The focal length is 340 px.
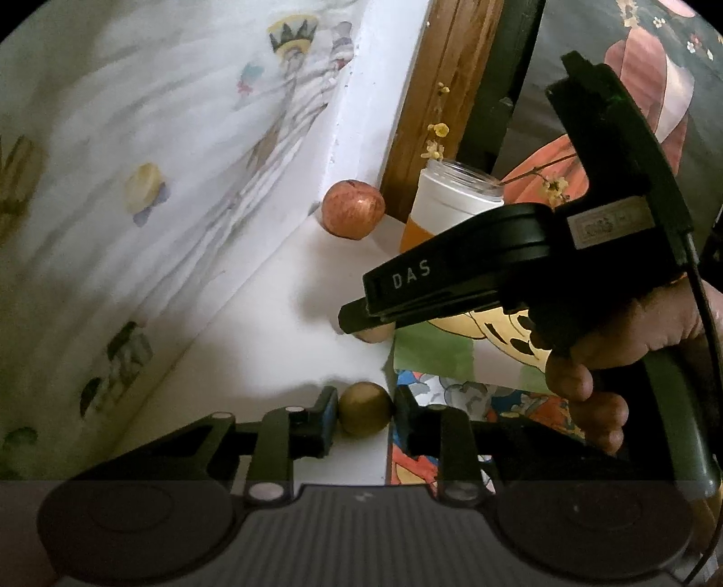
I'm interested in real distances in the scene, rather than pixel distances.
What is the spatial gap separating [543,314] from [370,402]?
0.089m

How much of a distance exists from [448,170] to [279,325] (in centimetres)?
20.1

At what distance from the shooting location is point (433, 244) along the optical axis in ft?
0.425

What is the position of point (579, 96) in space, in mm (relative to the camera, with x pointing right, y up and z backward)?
(89, 90, -95)

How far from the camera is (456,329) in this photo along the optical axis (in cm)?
26.1

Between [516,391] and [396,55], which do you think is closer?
[516,391]

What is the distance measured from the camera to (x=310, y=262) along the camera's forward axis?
0.928ft

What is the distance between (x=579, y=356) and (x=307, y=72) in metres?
0.188

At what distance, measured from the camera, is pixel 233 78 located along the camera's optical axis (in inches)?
3.41

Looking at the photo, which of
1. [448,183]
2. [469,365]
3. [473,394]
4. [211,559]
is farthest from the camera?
[448,183]

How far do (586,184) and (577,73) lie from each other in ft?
1.800

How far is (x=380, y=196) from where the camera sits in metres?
0.331

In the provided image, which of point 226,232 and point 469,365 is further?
point 469,365

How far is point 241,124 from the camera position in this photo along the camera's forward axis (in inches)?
3.97

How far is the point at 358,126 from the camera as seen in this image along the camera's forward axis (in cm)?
34.4

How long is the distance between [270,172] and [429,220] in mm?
172

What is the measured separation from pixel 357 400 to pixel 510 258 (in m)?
0.085

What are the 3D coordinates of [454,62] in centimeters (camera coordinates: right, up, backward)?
(9.9, 27.5, -28.2)

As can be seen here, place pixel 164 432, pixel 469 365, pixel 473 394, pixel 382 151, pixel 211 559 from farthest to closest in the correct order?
pixel 382 151, pixel 469 365, pixel 473 394, pixel 164 432, pixel 211 559

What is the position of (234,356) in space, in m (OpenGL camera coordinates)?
(-0.072, -0.024, -0.177)

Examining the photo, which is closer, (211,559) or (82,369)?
(211,559)

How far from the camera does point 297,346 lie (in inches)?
7.86

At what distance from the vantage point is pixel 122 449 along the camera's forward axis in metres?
0.112
